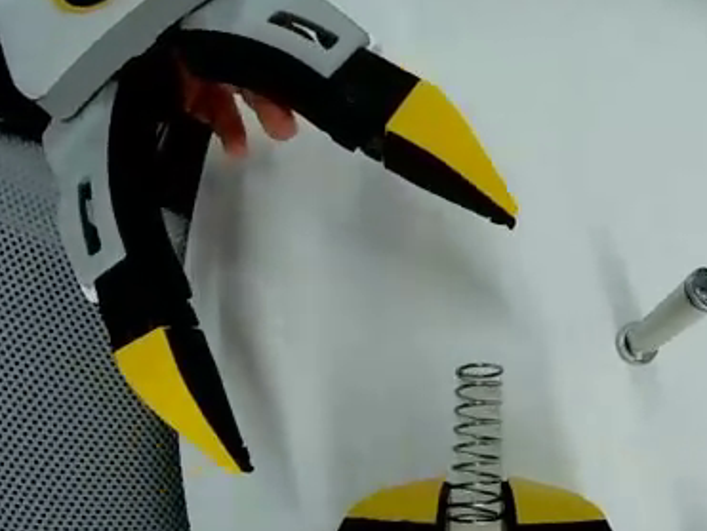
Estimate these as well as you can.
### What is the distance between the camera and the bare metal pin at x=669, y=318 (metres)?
0.09m.

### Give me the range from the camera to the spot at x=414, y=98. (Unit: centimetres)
11cm.

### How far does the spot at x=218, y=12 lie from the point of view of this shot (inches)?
4in.

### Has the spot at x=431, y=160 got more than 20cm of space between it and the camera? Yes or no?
No.

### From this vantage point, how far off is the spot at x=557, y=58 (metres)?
0.20m.

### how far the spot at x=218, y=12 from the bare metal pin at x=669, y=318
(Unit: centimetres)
17cm.

